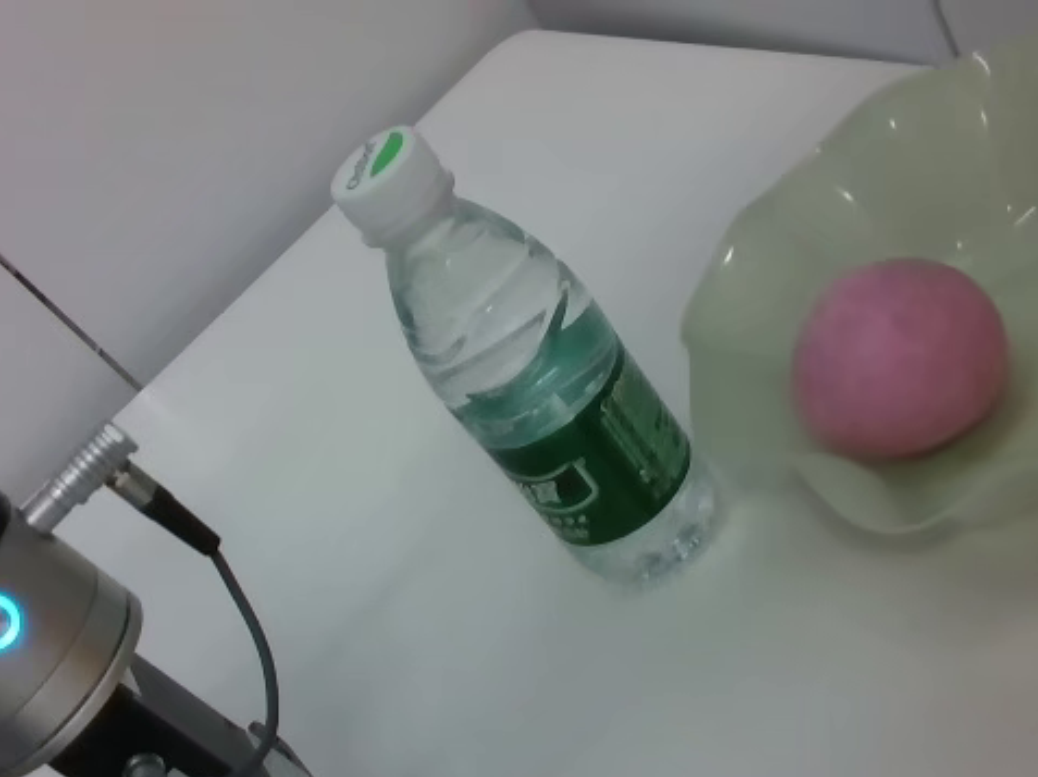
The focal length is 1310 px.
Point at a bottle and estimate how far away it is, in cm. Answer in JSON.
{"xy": [510, 338], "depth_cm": 39.9}
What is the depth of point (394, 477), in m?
0.60
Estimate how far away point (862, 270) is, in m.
0.42
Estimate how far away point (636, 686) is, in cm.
44.1
